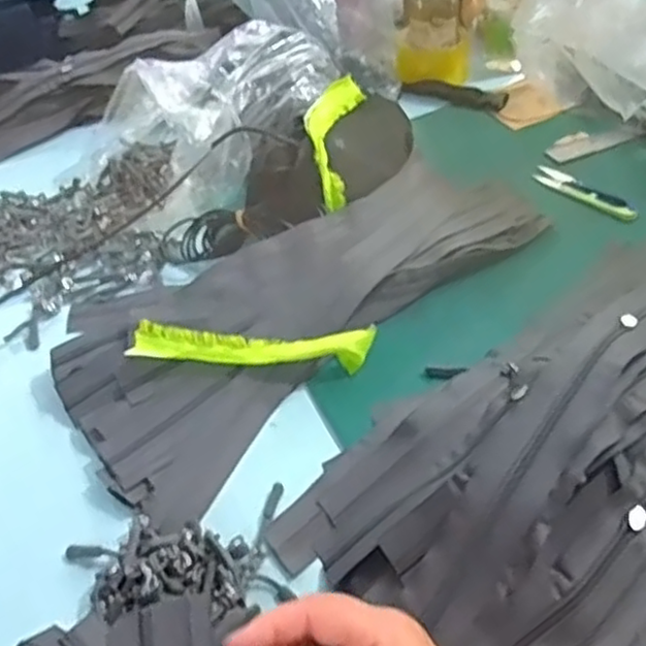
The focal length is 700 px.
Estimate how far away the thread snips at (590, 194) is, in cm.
70.3
